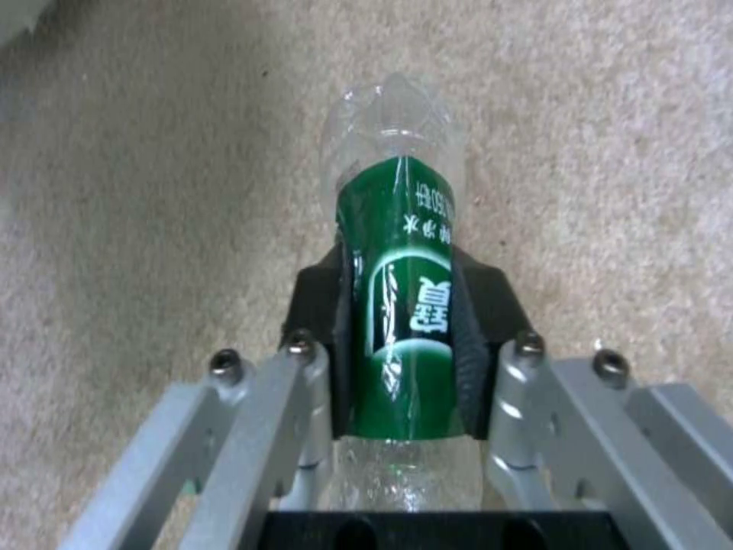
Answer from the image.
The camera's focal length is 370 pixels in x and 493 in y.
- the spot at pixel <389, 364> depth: 10.2 cm
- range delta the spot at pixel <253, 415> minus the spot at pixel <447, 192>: -5.3 cm
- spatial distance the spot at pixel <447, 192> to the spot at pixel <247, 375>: 7.5 cm
